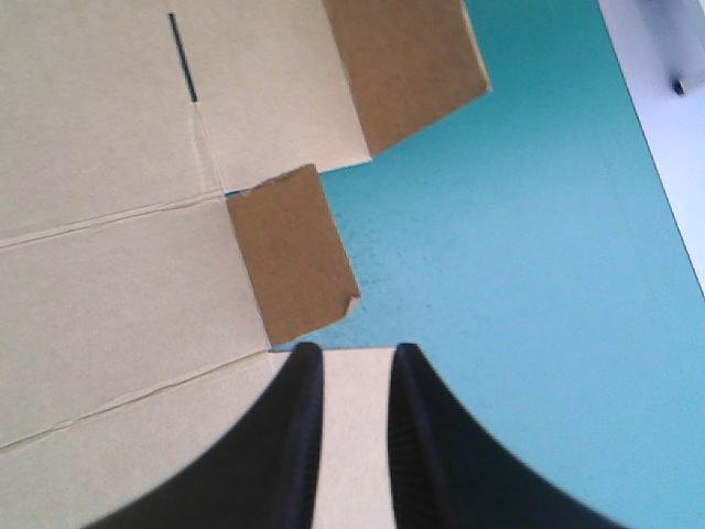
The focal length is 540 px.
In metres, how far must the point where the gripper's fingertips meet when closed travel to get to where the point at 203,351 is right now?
0.213

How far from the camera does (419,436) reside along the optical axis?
0.083 metres

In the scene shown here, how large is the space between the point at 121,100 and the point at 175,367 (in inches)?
6.16

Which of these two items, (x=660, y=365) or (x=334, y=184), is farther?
(x=660, y=365)

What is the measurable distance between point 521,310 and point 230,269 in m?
0.211

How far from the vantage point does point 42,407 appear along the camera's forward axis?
0.281 meters

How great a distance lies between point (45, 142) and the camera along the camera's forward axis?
30.1 cm

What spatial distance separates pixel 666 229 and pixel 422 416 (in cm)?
45.7

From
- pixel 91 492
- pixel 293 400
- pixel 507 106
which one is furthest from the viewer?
pixel 507 106

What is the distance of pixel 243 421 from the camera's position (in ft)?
0.282

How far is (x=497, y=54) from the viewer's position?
428mm

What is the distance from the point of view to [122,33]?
1.062 feet

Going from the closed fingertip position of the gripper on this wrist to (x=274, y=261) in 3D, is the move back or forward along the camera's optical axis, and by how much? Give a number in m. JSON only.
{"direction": "forward", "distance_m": 0.196}

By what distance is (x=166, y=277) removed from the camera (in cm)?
31.3

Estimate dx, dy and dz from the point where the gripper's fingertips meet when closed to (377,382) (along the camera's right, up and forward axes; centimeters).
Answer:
(1.5, -6.0, 22.6)

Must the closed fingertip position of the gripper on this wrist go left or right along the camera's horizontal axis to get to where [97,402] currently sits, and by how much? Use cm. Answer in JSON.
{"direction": "left", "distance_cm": 13.6}

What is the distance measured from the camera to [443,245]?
381 millimetres

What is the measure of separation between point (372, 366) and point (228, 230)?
0.411ft

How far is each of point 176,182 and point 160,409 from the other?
0.423 feet

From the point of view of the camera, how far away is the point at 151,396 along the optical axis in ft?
0.987

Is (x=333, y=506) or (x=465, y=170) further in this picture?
(x=465, y=170)

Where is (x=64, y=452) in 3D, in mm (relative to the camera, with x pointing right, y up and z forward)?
(-147, -109, 282)

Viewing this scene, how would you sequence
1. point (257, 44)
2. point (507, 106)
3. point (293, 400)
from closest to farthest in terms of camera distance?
point (293, 400) < point (257, 44) < point (507, 106)

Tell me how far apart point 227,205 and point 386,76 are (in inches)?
5.05

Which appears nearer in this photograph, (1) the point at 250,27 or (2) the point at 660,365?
(1) the point at 250,27

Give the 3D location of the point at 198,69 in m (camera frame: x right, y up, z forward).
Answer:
(-0.094, 0.104, 0.337)

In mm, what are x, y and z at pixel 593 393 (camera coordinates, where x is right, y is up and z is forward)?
(179, -115, 407)
